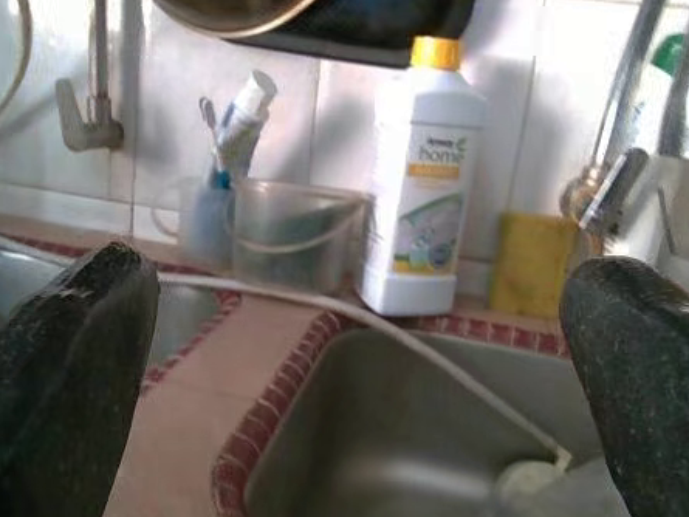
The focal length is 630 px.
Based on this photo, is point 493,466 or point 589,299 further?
point 493,466

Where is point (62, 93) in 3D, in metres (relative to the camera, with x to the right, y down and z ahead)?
(-0.267, -0.156, 0.569)

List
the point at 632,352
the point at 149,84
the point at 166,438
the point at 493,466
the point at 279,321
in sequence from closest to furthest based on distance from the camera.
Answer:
the point at 632,352 → the point at 166,438 → the point at 279,321 → the point at 493,466 → the point at 149,84

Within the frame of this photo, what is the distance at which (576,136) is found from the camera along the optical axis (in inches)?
22.18

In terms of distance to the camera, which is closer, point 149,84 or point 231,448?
point 231,448

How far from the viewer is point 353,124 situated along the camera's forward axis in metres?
0.599

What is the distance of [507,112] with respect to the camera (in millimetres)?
570

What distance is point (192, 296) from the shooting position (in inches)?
22.11

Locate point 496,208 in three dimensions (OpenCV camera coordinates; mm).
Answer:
(141, -48, 592)

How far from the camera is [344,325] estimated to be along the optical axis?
0.525 meters

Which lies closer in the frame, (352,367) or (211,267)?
(352,367)

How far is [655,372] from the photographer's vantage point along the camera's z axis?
79 millimetres

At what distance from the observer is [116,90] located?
633 mm

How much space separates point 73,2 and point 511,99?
17.71 inches

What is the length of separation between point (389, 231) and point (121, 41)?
349 mm

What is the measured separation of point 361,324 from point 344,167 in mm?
165

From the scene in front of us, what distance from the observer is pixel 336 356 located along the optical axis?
20.17 inches

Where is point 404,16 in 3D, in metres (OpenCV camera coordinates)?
(0.050, -0.205, 0.523)

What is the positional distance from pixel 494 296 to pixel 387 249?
0.126 metres

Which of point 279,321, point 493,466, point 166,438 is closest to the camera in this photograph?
point 166,438

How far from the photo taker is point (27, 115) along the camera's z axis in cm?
66.1

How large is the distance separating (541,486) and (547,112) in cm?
31.9

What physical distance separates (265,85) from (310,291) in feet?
0.589
